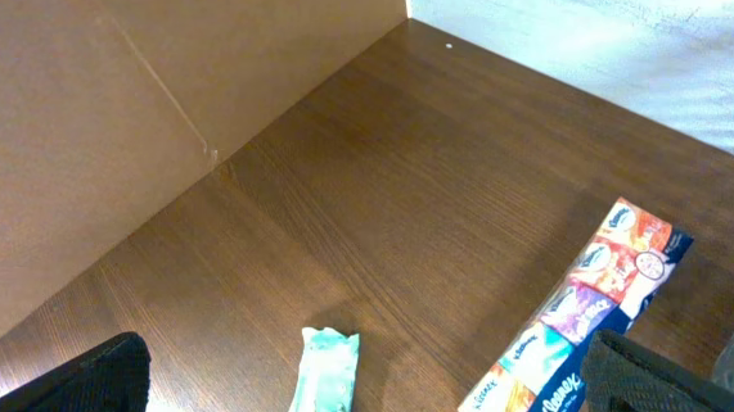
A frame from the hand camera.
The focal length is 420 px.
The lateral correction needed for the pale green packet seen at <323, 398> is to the left.
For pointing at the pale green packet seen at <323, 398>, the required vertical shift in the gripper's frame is down.
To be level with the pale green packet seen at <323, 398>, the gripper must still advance 0.19 meters.
